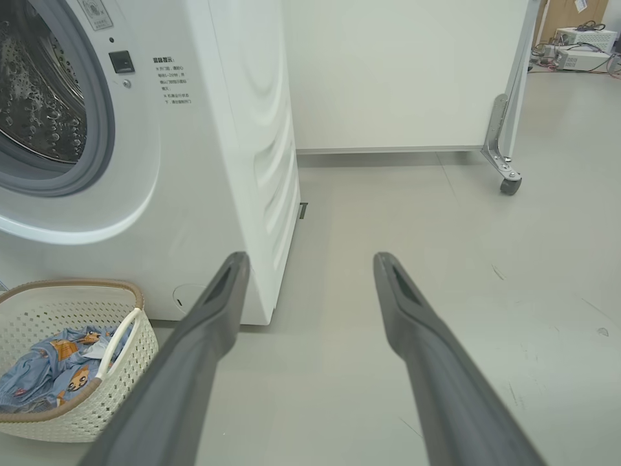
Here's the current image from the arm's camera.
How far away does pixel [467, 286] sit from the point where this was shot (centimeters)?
64.1 cm
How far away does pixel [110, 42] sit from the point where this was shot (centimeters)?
32.7 cm
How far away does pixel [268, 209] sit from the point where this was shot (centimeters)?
55.5 cm
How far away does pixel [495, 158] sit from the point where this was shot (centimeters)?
95.5 cm
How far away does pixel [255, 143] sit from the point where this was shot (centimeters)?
48.6 cm
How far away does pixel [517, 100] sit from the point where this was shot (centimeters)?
93.5 cm
